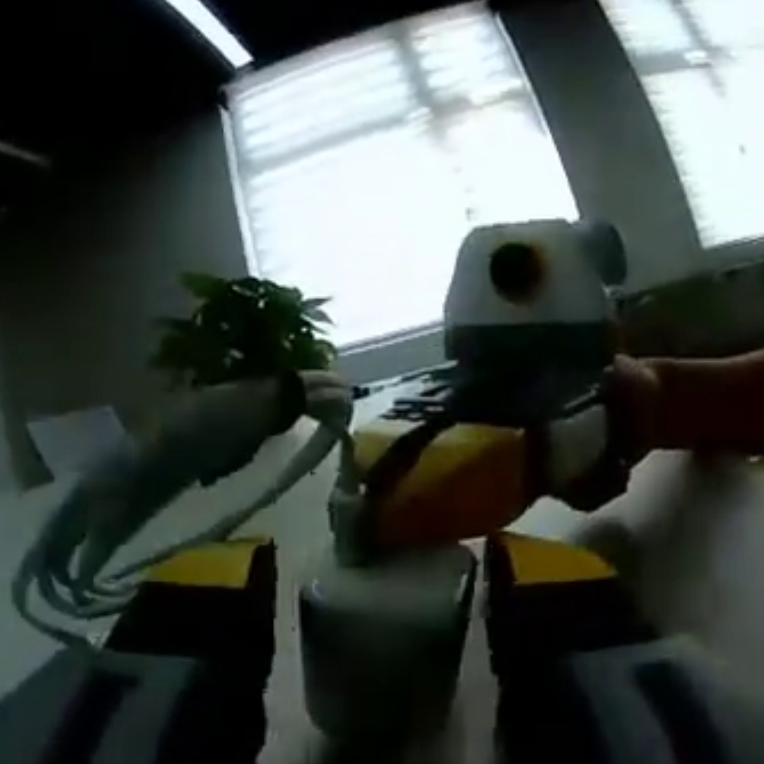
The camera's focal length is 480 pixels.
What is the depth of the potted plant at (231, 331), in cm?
103.8
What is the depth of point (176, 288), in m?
2.853
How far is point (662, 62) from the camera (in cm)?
220.3
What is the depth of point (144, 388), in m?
2.892
